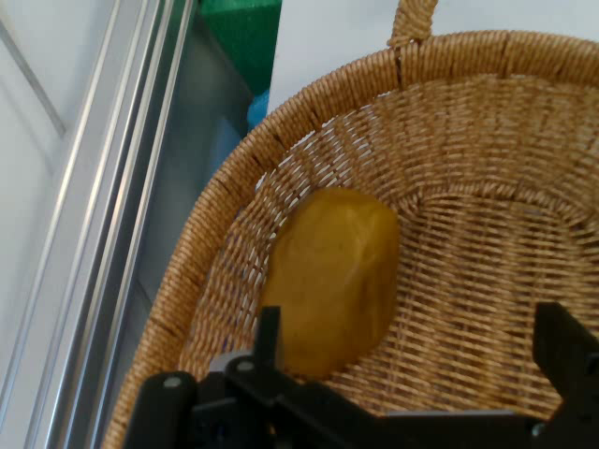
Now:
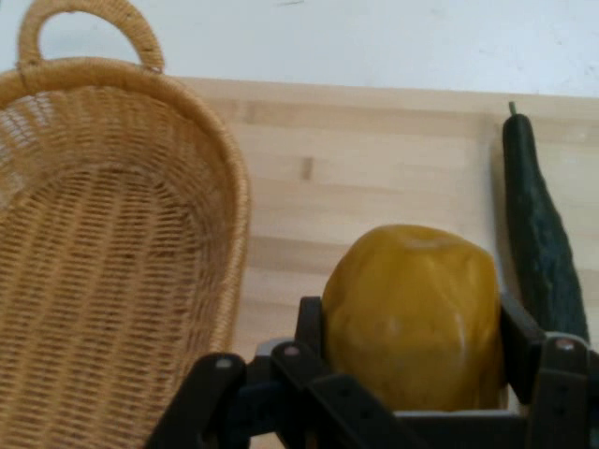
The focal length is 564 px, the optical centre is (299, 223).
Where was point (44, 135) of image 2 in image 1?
[396, 142]
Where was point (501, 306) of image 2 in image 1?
out of view
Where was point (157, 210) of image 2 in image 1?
[581, 266]
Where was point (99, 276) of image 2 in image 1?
[499, 365]
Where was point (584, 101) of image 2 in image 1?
out of view
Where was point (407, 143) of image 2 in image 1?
out of view
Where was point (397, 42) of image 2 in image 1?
out of view
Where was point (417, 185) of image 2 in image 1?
out of view
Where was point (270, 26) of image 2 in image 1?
out of view
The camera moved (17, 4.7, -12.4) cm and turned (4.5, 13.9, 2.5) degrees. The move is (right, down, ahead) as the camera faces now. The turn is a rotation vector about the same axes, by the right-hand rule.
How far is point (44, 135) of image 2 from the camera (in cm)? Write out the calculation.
Match in image 1: (396, 142)
Lens distortion: small
With the camera's turn undone = (396, 142) rotated by (-4.5, -13.9, -2.5) degrees = (255, 187)
Parallax in x = 255 - 44 = 211 px
Pixels from centre = 255 - 299 = -44 px
Depth = (focal length × move right - pixels from centre × move ahead) / parallax = (564 × 17 - (-44) × (-12.4)) / 211 = (9588 - 545.6) / 211 = 9042.4 / 211 = 42.9 cm
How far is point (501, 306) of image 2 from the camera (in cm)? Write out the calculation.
Match in image 1: out of view, so can't triangulate
Depth ≈ 16.4 cm
